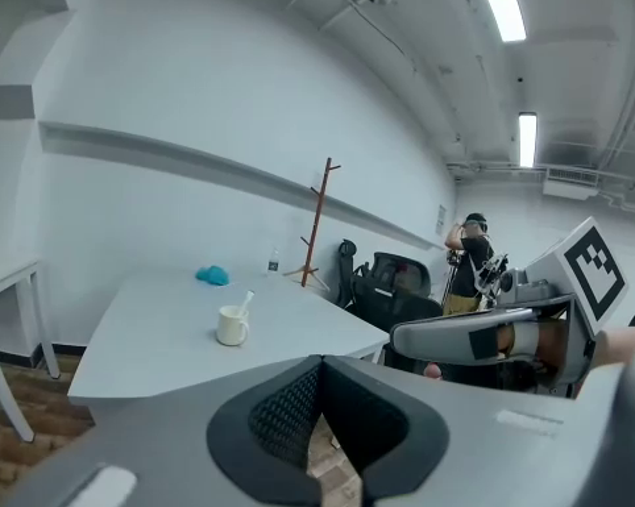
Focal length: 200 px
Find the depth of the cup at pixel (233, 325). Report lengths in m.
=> I'd estimate 0.488 meters.
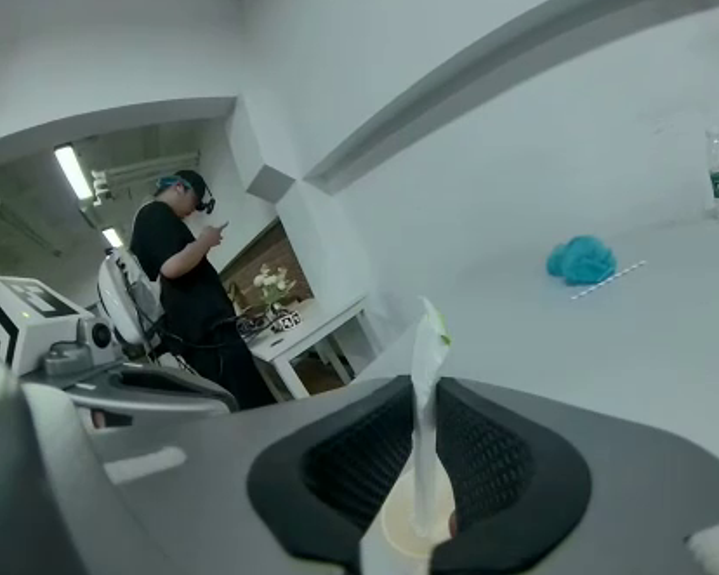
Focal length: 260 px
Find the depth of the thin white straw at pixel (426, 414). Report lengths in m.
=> I'd estimate 0.104 meters.
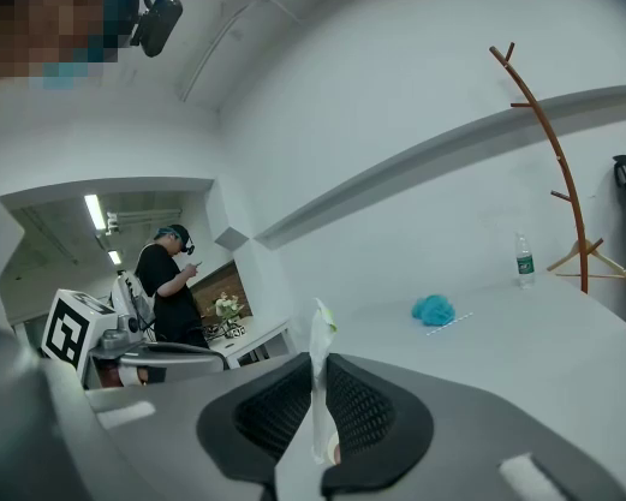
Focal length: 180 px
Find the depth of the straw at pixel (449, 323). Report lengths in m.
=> I'd estimate 0.500 meters.
